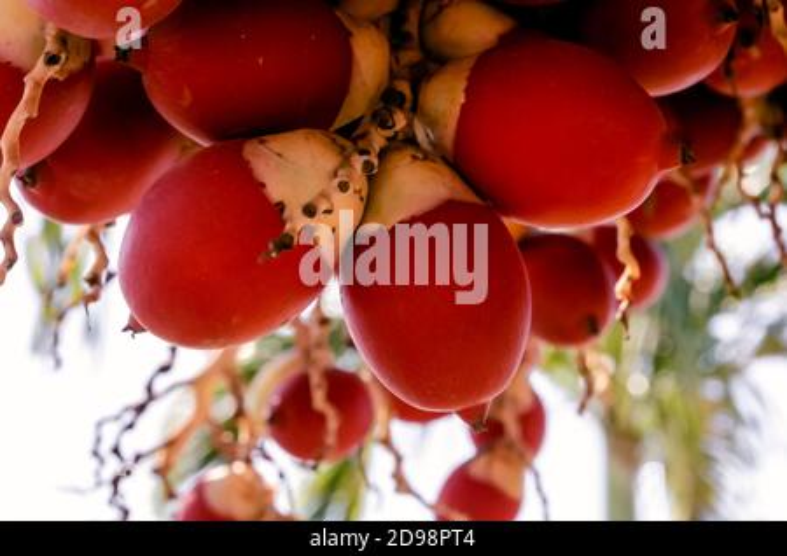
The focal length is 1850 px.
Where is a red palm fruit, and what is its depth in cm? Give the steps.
Location: (436, 287)
Opposite edges: (404, 147), (460, 406)
Apparent size = sqrt((460 - 404)^2 + (406 - 147)^2) = 265 px
Real size: about 4.6 cm
Depth = focal length * real size / apparent size = 1850 * 4.6 / 265 = 32.1 cm
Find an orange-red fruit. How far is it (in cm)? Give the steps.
Location: (558, 133)
Opposite edges: (466, 93), (658, 175)
Apparent size = sqrt((658 - 466)^2 + (175 - 93)^2) = 209 px
Real size: about 3.7 cm
Depth = focal length * real size / apparent size = 1850 * 3.7 / 209 = 32.8 cm
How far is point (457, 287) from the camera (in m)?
0.32
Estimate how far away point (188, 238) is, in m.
0.31
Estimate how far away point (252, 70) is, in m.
0.33
